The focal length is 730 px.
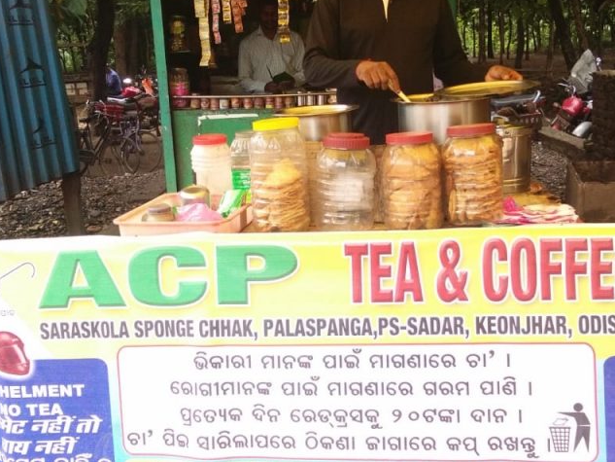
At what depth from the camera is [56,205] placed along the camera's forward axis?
8.63 meters

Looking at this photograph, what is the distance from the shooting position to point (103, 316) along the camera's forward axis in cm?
223

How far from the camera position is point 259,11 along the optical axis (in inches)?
267

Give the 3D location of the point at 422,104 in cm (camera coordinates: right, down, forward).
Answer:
(37, -41, 237)

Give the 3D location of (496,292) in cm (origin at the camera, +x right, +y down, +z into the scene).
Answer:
(53, 17, 205)

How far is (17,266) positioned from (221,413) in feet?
2.52

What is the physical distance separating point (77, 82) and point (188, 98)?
57.1 ft

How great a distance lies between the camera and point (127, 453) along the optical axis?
7.57 ft

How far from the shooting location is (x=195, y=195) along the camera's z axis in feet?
8.06

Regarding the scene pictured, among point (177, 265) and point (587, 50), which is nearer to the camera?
point (177, 265)

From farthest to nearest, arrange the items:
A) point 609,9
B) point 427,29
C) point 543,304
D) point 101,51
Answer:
point 609,9, point 101,51, point 427,29, point 543,304

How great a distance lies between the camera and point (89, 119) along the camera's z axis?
39.9ft

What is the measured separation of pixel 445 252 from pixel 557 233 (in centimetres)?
31

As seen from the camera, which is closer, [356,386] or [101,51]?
[356,386]

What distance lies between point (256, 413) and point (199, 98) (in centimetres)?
424

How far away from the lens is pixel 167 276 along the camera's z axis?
86.0 inches

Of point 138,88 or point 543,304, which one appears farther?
point 138,88

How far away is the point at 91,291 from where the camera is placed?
2.22 meters

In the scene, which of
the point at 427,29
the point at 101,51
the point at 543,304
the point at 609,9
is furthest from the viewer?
the point at 609,9

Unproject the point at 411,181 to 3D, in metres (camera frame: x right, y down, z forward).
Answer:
(0.30, -0.15, 2.14)

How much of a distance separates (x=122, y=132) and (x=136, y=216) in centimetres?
954

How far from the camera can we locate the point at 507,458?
6.99ft

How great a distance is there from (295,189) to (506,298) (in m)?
0.70
